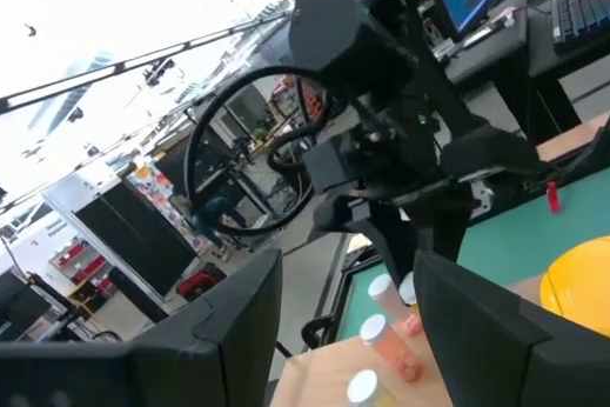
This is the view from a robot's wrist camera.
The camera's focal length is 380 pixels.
Q1. Can you see if the small pink-capped medicine bottle at pixel column 377, row 334 is left of the fingertips?
A1. no

Q2. What vertical jog, in the tool frame, puts the fingertips in line with the small pink-capped medicine bottle at pixel column 377, row 334?
A2. About 0.157 m down.

Q3. How much farther forward along the tool axis is the small pink-capped medicine bottle at pixel column 377, row 334 than the fingertips?
A3. 0.160 m along the approach axis.

